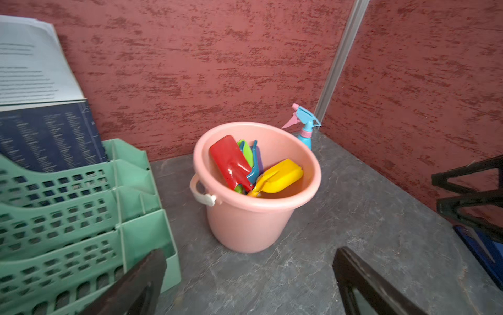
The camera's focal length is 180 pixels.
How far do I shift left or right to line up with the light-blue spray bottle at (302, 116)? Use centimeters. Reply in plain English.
Close to 14.0 cm to the right.
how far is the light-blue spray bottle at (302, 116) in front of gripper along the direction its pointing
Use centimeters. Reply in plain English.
39.2 cm.
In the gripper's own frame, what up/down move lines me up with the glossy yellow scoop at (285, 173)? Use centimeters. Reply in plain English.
Move the gripper 9.3 cm down.
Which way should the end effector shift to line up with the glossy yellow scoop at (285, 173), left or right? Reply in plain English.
Looks like right.
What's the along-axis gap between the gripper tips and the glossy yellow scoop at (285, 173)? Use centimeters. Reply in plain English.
Roughly 22.7 cm ahead of the tips.
